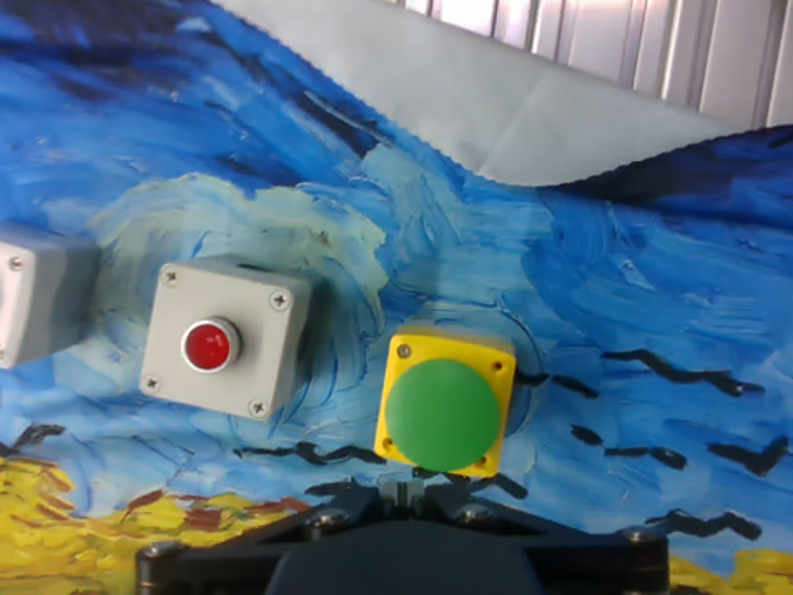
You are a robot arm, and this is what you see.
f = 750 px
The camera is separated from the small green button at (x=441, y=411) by 38.6 cm.
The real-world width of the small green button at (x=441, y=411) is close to 5.7 cm.
